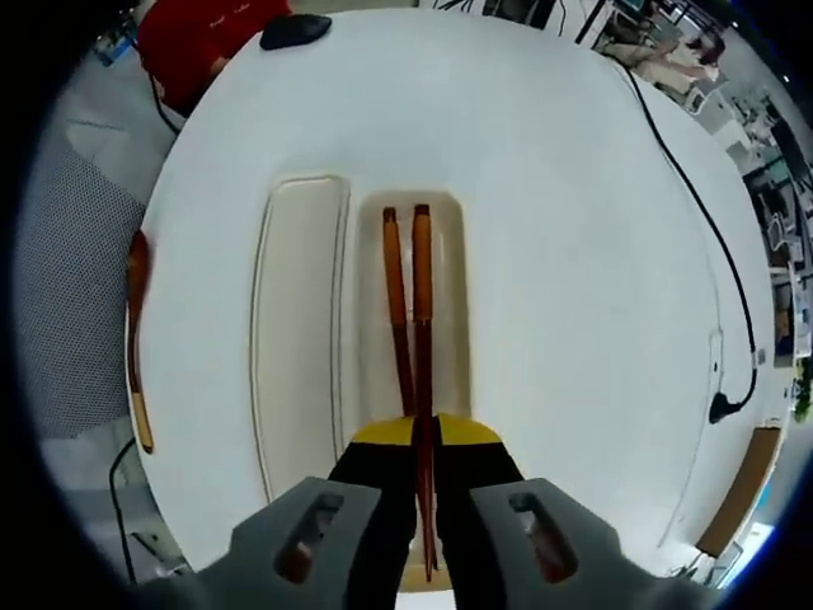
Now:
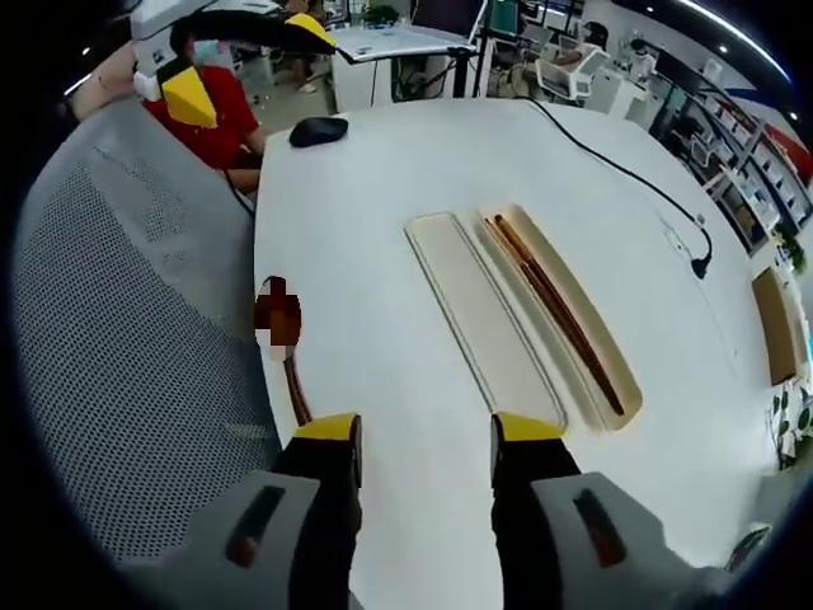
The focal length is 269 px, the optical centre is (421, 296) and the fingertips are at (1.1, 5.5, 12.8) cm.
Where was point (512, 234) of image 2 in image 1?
[424, 252]
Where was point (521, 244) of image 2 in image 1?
[426, 278]
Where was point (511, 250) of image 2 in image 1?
[396, 279]
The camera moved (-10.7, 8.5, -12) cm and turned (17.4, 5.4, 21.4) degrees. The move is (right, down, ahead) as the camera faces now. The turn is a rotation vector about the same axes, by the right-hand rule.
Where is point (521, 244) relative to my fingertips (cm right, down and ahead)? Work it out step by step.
Same point in image 1: (426, 278)
Lens distortion: small
Without the rotation = (426, 278) rotated by (-17.4, -5.4, -21.4) degrees = (409, 363)
Disparity in y = 363 - 244 = 119 px
Pixels from centre = 363 - 296 = 67 px
Depth = (focal length × move down - pixels from centre × move ahead) / disparity = (269 × 8.5 - 67 × (-12)) / 119 = (2286.5 - (-804)) / 119 = 3090.5 / 119 = 26.0 cm
Right of the camera ≈ 10.3 cm
Down from the camera ≈ -5.4 cm
From the fingertips = (right, down, depth) - fingertips = (10.3, -5.4, 26.0) - (1.1, 5.5, 12.8) = (9.2, -10.9, 13.2) cm
Between the fingers? no
